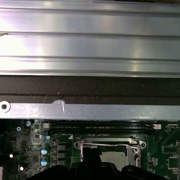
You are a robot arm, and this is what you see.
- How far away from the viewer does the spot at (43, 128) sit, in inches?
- approx. 7.9 in
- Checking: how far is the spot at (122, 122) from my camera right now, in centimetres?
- approx. 21.3 cm
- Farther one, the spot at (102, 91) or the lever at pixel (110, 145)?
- the lever at pixel (110, 145)
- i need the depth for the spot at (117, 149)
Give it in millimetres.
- approx. 207 mm
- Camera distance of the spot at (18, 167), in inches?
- approx. 7.7 in
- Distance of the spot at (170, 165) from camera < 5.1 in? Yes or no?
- no
